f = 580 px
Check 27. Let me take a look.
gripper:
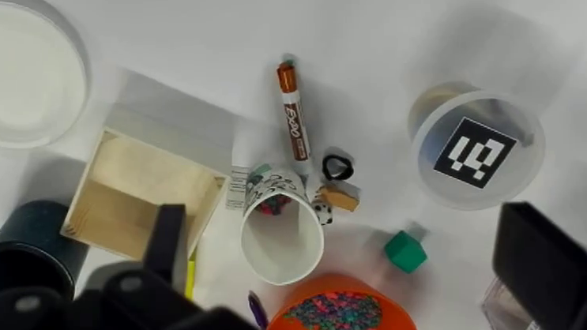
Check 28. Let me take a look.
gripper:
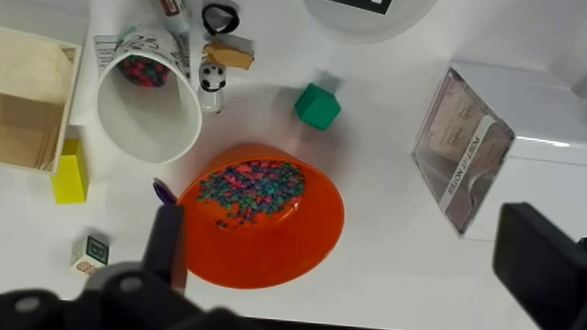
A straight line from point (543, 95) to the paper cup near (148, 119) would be 36.2 cm long.
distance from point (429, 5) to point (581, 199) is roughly 21.6 cm
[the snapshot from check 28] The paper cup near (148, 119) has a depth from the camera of 49.6 cm.
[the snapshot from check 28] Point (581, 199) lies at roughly 52.3 cm from the camera.
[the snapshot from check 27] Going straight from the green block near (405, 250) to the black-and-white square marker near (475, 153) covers 15.7 cm.
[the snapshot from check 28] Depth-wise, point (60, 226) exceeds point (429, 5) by 16.9 cm.
